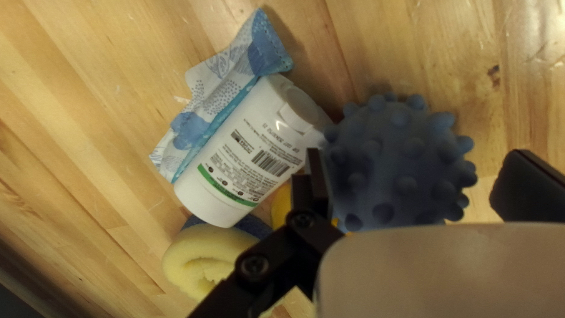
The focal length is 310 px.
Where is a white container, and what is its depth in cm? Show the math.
Pixel: (252, 155)
Edge pixels: (219, 128), (283, 182)
Apparent span = sqrt((283 - 219)**2 + (182 - 128)**2) = 84 px
Actual span ~ 5.2 cm
Depth = focal length * actual span / apparent span = 310 * 5.2 / 84 = 19.2 cm
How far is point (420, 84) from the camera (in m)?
0.172
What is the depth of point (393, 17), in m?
0.157
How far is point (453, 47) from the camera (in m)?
0.159
